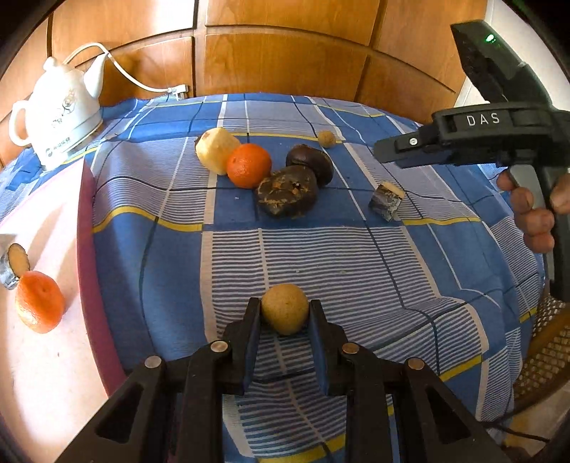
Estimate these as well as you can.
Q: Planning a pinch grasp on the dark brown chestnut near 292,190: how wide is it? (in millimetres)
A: 46
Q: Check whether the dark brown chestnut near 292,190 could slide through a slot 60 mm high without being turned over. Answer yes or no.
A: Yes.
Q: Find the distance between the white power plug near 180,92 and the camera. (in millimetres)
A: 324
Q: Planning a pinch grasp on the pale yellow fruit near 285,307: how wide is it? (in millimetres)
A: 25
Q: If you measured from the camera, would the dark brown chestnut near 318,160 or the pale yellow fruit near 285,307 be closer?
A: pale yellow fruit
